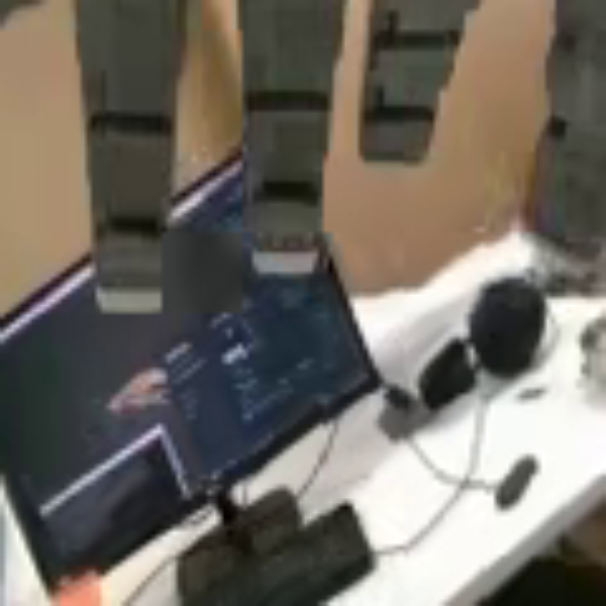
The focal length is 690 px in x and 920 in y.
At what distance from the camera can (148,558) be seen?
1141 millimetres

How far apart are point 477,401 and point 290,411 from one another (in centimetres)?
27.4

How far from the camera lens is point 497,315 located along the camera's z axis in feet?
3.425

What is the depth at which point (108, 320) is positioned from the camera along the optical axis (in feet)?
3.254

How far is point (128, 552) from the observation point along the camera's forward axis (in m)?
0.968

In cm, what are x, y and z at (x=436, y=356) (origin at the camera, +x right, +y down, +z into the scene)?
(21.2, 6.6, 112.5)

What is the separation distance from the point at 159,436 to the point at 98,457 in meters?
0.091

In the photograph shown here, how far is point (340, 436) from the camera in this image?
118.3 centimetres

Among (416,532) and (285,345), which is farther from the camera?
(285,345)

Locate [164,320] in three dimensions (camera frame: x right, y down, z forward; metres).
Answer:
(-0.203, 0.020, 0.999)

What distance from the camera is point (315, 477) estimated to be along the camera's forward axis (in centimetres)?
109.3

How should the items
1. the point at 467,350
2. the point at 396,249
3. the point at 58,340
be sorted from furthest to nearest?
1. the point at 396,249
2. the point at 467,350
3. the point at 58,340

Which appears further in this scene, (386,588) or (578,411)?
(578,411)

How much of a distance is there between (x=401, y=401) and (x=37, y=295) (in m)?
0.572

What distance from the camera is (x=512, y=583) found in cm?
111.8

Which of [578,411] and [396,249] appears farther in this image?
[396,249]

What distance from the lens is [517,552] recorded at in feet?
2.298

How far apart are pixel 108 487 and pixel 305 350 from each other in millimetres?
323

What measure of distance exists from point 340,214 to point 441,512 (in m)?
1.899

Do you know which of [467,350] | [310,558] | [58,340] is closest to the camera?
[310,558]

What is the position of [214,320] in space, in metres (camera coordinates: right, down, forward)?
(-0.130, 0.020, 1.006)

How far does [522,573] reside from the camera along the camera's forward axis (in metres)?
1.129

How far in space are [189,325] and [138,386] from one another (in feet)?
0.324
